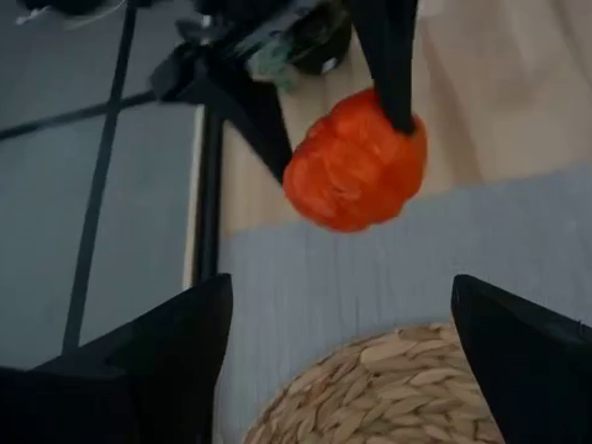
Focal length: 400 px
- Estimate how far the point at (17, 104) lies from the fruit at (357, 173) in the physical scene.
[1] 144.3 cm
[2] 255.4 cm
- [2] 255.4 cm
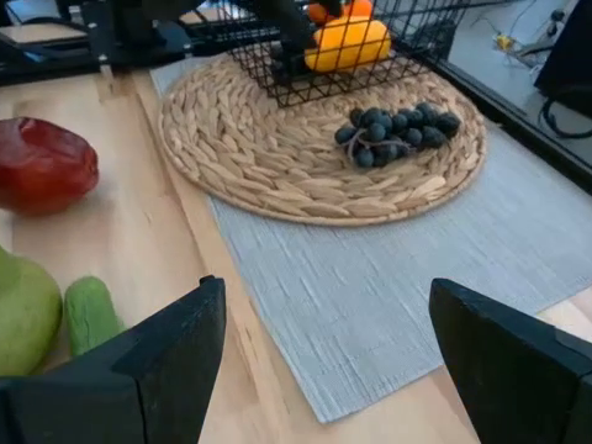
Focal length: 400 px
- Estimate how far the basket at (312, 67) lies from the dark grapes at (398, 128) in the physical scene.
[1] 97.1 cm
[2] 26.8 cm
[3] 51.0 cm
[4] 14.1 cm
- [4] 14.1 cm
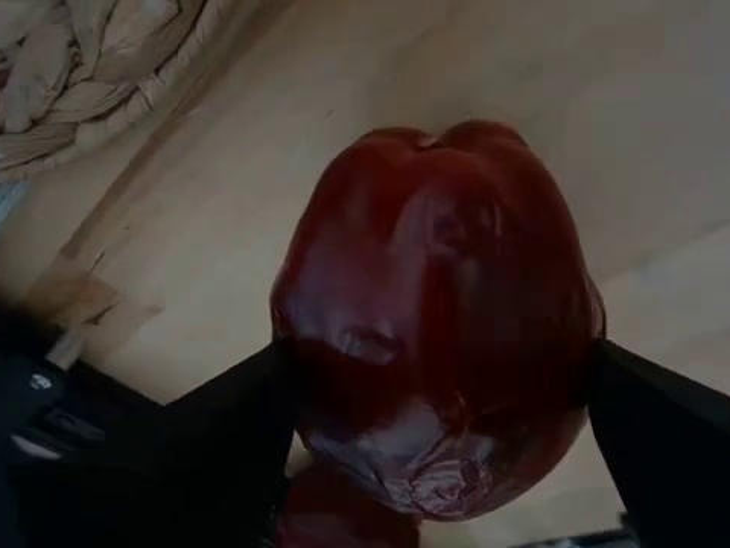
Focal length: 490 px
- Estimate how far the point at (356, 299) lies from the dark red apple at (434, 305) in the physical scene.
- 1.5 cm
